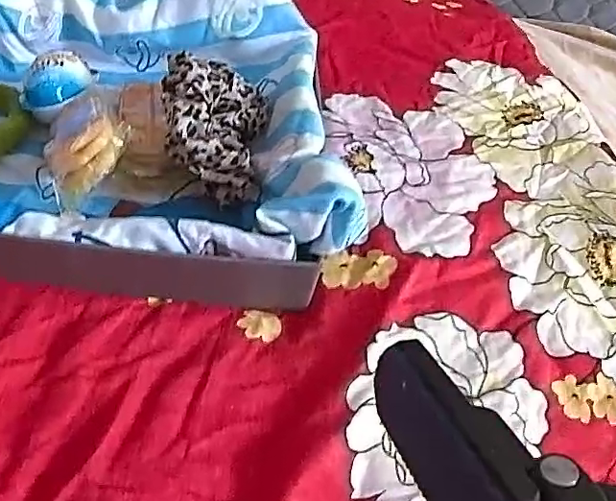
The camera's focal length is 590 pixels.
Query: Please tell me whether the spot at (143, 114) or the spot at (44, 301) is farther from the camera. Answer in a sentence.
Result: As for the spot at (143, 114) and the spot at (44, 301), the farther away is the spot at (143, 114).
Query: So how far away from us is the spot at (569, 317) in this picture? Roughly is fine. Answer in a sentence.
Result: The z-distance from the camera to the spot at (569, 317) is 32 cm.
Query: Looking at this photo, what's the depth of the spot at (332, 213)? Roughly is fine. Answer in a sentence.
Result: The camera depth at the spot at (332, 213) is 27 cm.
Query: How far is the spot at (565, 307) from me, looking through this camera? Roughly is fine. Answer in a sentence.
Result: The estimated depth of the spot at (565, 307) from the camera is 32 cm.
